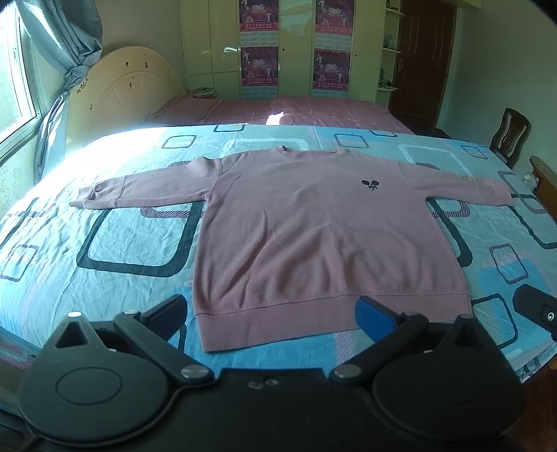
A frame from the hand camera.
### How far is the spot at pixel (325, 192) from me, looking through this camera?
58.6 cm.

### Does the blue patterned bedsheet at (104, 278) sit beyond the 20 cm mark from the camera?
Yes.

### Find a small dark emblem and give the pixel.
(371, 185)

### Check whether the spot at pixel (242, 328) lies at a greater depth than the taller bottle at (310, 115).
Not in frame.

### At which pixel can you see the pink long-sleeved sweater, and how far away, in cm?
(306, 229), 49.4 cm

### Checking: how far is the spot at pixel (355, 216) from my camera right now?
52.4 cm.

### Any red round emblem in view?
No.

